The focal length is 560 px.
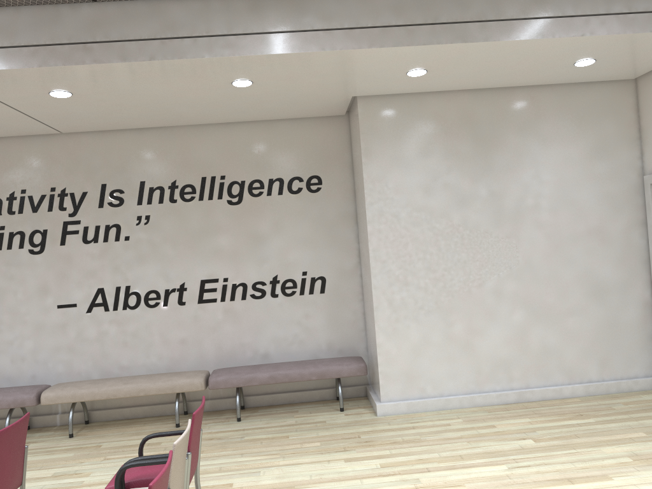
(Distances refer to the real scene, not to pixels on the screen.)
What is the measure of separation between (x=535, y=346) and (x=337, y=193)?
2.93 metres

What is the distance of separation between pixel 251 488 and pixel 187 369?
2666 millimetres

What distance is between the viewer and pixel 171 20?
459 centimetres

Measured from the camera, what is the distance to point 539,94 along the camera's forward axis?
6346 millimetres

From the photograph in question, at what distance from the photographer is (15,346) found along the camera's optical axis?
6803 mm

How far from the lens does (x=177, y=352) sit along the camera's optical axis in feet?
22.7

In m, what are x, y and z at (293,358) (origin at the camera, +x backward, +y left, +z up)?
(-7.01, 0.41, -1.40)

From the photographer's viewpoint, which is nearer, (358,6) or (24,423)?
(24,423)

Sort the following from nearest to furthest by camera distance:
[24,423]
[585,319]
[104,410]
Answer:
[24,423] < [585,319] < [104,410]

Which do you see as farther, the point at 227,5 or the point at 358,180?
the point at 358,180

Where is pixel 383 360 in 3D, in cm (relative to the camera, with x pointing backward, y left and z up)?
(-622, -63, -127)

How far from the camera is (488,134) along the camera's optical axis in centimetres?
631

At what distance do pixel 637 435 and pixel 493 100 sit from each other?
3.66 metres

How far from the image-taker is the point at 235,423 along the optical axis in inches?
248

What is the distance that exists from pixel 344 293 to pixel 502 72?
10.2ft

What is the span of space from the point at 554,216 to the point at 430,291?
165 cm

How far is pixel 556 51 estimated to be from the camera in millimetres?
5156

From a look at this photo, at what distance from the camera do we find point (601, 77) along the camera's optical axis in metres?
6.20

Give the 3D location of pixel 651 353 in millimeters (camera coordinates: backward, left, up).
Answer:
(-6406, -3695, -1226)

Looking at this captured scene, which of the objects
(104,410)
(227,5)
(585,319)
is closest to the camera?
(227,5)

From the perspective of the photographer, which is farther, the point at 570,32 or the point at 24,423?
the point at 570,32

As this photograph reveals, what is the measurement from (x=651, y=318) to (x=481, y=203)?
2.34m

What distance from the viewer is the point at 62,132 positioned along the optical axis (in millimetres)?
6747
